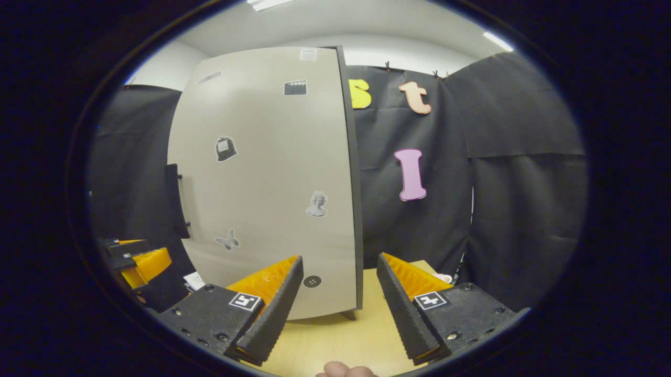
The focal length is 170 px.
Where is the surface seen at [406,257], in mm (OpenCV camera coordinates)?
(348, 372, 737)

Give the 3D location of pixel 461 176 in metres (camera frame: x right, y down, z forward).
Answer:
(0.642, -0.096, 0.693)

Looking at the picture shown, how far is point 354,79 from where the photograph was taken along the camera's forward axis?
0.710 m

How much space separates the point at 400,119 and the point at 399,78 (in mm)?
333

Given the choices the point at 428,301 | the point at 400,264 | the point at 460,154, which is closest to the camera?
the point at 428,301

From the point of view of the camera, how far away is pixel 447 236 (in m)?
0.716

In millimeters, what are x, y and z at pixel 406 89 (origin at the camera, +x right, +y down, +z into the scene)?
(373, -633, 688)

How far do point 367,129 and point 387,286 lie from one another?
0.750m

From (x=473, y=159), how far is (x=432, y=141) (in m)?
0.271

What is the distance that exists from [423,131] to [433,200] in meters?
0.385

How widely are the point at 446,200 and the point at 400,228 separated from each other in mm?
286

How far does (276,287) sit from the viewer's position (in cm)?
8.8

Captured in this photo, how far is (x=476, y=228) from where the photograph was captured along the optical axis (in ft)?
2.163

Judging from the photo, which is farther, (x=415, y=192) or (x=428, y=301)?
(x=415, y=192)

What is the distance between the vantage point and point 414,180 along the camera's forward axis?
2.343 feet

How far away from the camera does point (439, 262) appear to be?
0.727m

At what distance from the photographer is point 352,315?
1.313 feet

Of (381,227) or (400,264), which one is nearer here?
(400,264)

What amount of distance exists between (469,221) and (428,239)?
28.8cm

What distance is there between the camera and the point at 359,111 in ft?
2.366

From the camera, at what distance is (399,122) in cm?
70.7

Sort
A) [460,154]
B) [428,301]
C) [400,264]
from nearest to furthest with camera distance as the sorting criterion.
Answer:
[428,301], [400,264], [460,154]

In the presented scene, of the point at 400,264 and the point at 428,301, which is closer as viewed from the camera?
the point at 428,301
